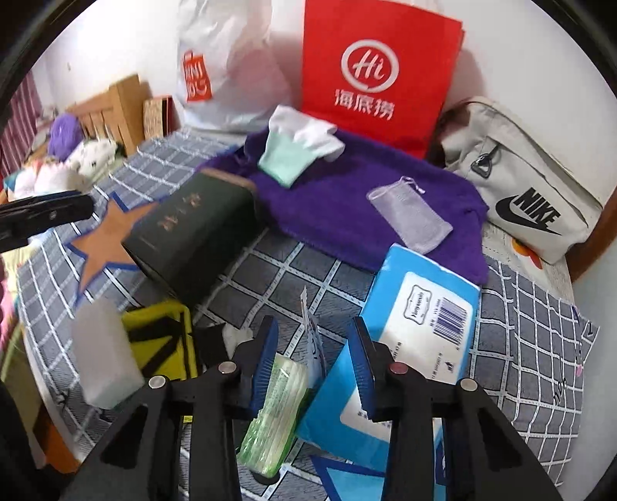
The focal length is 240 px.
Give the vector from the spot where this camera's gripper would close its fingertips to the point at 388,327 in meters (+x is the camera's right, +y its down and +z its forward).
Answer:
(0.047, 0.005, 0.013)

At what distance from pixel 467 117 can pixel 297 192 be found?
293mm

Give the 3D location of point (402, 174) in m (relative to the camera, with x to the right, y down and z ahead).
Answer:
(0.135, -0.133, 0.327)

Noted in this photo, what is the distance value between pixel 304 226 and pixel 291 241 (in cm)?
3.2

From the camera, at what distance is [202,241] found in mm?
173

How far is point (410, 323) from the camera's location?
14.3 centimetres

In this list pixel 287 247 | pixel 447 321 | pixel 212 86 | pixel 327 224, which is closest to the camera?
pixel 447 321

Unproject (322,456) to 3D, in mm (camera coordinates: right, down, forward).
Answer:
(7, 147, 135)

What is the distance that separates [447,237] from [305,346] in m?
0.213

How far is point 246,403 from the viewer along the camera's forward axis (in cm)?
6.3

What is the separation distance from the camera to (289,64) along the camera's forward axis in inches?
13.96

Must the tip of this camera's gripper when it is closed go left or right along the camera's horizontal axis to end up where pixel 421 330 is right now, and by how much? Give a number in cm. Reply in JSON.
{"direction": "right", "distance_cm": 7.0}

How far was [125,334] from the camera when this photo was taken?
0.144 metres

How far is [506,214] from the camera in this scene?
0.273 meters

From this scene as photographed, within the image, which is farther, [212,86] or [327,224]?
[212,86]

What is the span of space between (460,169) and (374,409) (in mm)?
367

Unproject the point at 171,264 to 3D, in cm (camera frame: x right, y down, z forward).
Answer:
(-10.5, 0.2, 15.3)

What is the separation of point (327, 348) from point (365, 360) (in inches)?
4.33

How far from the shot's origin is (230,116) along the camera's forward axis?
13.39 inches

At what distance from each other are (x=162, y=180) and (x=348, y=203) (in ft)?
0.932

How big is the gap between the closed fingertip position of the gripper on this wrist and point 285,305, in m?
0.083

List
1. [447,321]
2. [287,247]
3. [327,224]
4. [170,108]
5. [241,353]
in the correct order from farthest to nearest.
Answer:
[170,108]
[287,247]
[327,224]
[447,321]
[241,353]

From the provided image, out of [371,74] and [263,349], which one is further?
[371,74]

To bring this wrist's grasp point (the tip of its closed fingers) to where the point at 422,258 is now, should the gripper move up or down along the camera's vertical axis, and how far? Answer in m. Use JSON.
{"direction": "up", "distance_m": 0.040}

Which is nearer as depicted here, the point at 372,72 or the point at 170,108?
the point at 372,72

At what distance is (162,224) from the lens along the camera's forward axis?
6.73 inches

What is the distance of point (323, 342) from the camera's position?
19.2 cm
